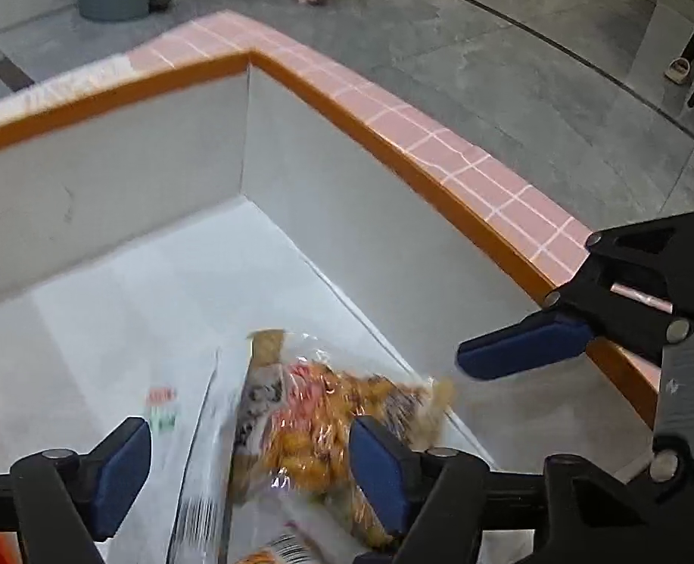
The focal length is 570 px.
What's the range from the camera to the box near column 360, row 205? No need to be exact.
0.30 meters.
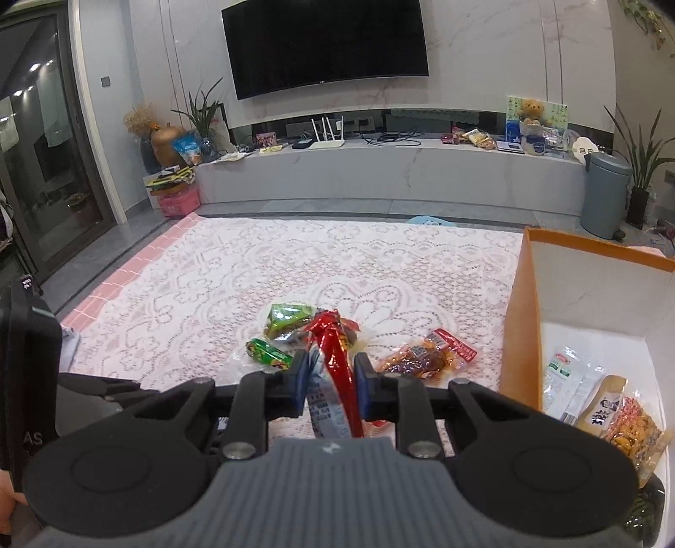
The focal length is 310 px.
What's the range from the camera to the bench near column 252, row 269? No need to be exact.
0.50 meters.
